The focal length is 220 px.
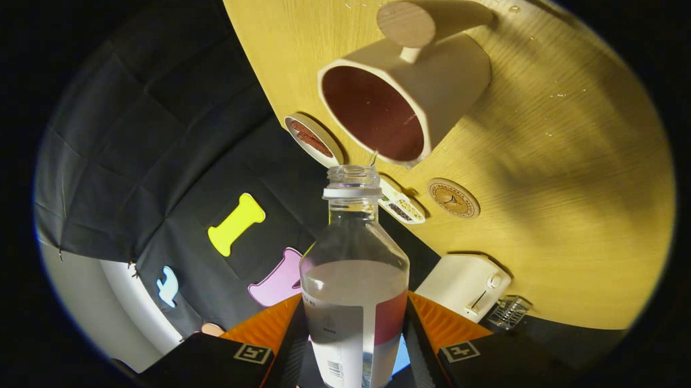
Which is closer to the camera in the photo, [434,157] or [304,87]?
[434,157]

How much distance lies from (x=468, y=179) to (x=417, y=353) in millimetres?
230

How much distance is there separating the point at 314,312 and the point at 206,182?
1013 millimetres

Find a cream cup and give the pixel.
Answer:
(407, 99)

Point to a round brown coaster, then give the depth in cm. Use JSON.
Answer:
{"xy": [454, 197], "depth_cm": 29.4}

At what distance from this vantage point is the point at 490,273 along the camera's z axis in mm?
320

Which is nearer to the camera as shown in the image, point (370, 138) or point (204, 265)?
point (370, 138)

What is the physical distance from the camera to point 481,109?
5.81 inches

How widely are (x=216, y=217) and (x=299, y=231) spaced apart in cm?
39.5

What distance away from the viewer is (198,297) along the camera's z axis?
0.738 meters

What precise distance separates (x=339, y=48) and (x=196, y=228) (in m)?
0.981

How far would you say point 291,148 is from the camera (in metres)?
0.858

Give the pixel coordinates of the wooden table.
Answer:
(582, 176)

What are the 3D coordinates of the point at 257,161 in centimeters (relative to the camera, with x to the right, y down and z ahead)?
(-36.6, -15.9, 86.5)

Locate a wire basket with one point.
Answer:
(507, 311)

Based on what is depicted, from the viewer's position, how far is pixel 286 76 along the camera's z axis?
0.350m

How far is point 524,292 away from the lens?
334mm

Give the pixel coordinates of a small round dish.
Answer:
(313, 139)

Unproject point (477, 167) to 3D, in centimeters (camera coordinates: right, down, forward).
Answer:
(14.4, -3.6, 21.1)

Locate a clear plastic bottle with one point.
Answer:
[354,271]

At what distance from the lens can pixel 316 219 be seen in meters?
0.758

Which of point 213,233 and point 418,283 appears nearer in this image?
point 418,283

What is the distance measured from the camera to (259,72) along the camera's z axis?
0.408 m
